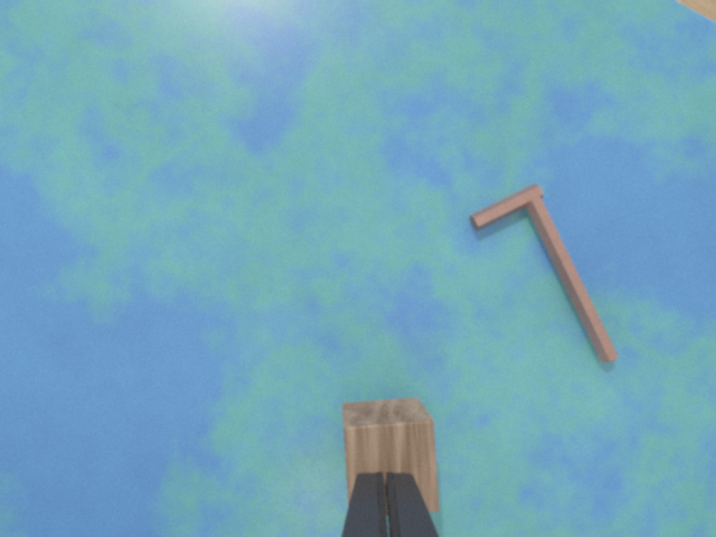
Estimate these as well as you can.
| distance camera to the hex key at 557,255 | 196 millimeters. |
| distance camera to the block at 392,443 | 165 millimeters. |
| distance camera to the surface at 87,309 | 192 millimeters. |
